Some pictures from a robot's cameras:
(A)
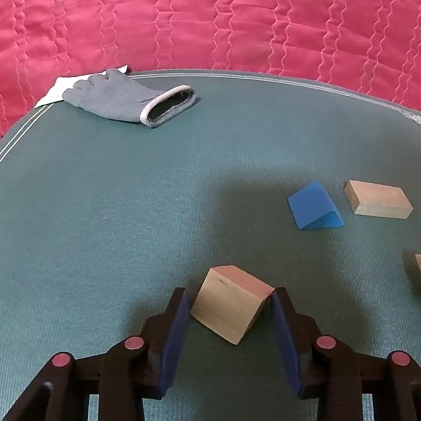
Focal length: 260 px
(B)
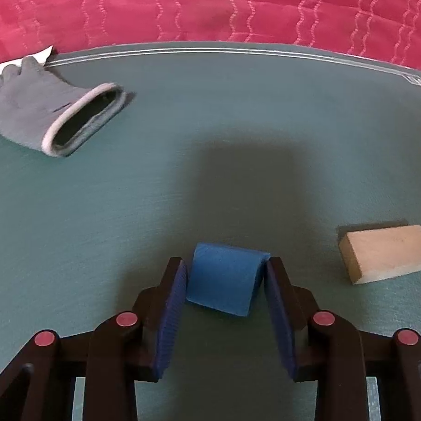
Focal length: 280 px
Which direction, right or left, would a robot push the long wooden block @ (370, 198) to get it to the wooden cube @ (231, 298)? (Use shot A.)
left
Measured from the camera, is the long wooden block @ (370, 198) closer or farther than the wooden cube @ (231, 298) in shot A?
farther
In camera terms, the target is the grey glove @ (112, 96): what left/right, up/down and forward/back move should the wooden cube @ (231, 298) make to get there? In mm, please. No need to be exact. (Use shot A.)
left: 146 mm / up: 192 mm / forward: 141 mm
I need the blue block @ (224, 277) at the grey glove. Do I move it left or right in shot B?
left
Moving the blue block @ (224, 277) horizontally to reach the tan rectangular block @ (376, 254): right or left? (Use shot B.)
right
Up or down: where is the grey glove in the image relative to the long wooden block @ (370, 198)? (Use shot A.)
up
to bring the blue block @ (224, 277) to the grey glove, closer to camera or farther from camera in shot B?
farther
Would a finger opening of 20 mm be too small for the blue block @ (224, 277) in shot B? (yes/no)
yes
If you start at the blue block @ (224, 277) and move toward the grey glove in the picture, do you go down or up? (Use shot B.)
up
